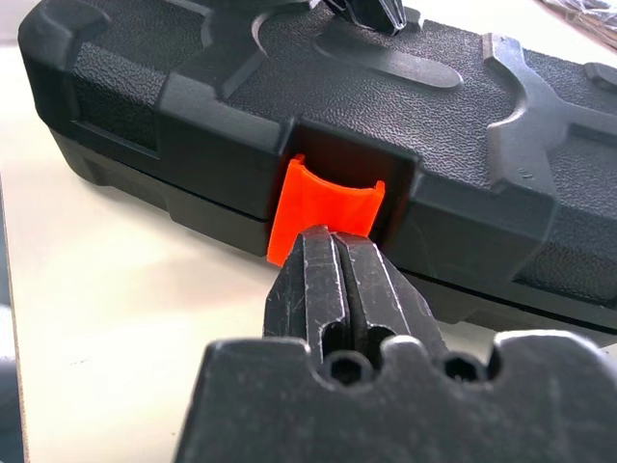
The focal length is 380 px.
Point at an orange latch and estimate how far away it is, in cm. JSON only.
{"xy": [311, 202], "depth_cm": 10.8}
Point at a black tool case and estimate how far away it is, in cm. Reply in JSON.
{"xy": [180, 103], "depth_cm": 10.9}
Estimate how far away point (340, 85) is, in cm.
12.1
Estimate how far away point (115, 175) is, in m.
0.15
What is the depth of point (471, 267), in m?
0.11
